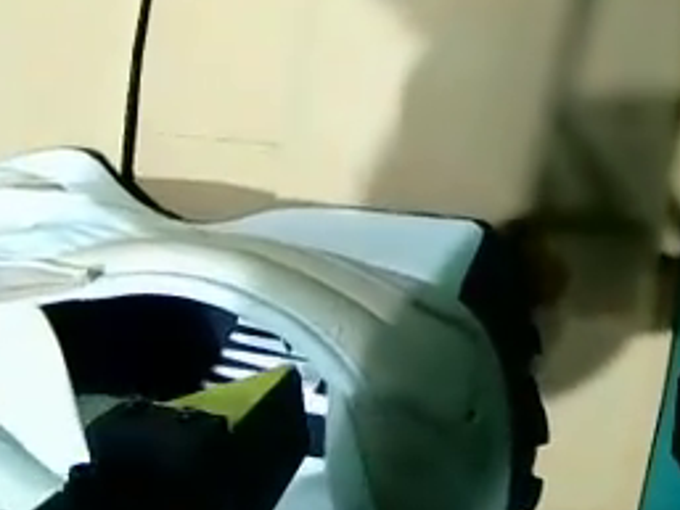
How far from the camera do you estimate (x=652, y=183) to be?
166 mm

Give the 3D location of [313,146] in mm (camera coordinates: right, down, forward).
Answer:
(-10, -37, 195)

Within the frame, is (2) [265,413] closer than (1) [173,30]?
Yes

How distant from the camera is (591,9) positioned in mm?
162

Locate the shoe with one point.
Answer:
(392, 455)

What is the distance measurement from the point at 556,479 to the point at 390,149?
0.453ft

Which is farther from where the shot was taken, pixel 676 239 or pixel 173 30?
pixel 173 30

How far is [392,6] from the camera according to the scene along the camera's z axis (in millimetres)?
180

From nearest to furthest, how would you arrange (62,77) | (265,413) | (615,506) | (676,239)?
(265,413) → (676,239) → (615,506) → (62,77)

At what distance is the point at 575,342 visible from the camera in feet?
0.596

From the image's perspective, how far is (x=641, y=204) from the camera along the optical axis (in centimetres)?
16.8

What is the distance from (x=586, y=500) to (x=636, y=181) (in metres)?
0.126

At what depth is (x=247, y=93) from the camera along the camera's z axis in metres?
0.199

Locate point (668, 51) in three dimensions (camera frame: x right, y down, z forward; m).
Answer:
(0.109, -0.069, 0.158)

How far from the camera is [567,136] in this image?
0.171 m

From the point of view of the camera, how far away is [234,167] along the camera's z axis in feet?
0.671

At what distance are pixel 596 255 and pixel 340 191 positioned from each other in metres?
0.091
